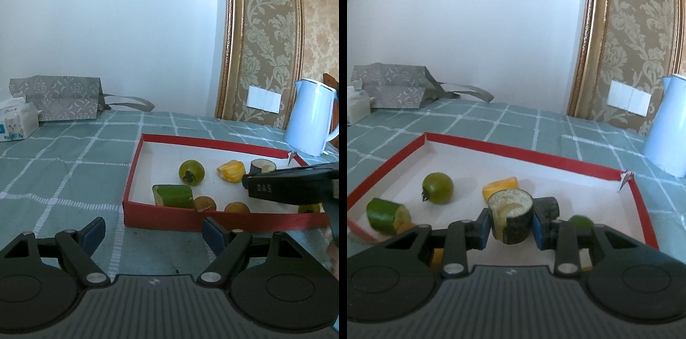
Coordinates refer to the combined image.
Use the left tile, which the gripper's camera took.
Between the green round fruit near [191, 173] and the grey bag near [59, 97], the one that comes first in depth is the green round fruit.
Measured in 3D, the distance from the point at [162, 27] to the red-rimmed tray near [260, 222] is 78.3cm.
When the point at [160, 245] and the white kettle near [311, 120] are compared by camera distance, the farther is the white kettle near [311, 120].
When the yellow chunk near [230, 171] and the red-rimmed tray near [260, 222] are compared by distance to the camera, the closer is the red-rimmed tray.
As for the point at [148, 228] and the point at [202, 46], the farther away is the point at [202, 46].
The z-distance from the camera to the point at [92, 168] is 28.3cm.
